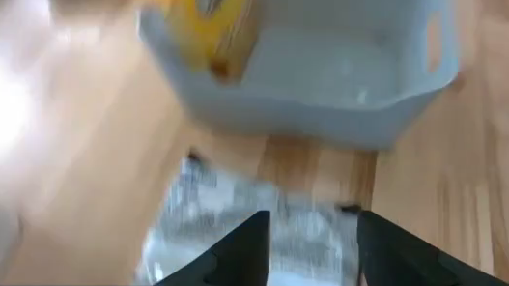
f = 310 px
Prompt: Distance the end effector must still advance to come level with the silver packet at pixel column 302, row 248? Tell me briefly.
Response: Approx. 59 mm.

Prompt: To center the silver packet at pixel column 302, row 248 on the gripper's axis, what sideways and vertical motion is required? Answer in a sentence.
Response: Go 3 mm to the left and 48 mm down.

